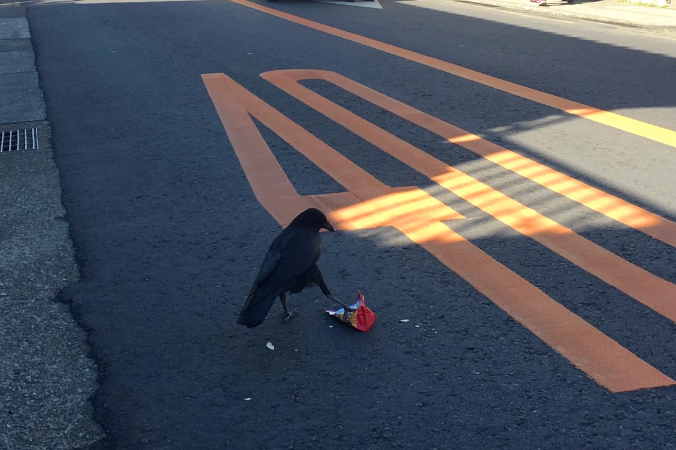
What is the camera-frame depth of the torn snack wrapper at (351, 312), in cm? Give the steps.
Edges: (325, 312), (361, 293)
True size across the view: about 14.7 cm
Apparent size = sqrt((361 - 325)^2 + (312 - 293)^2) = 41 px
Focal length: about 1020 px
Depth = focal length * true size / apparent size = 1020 * 14.7 / 41 = 365.7 cm
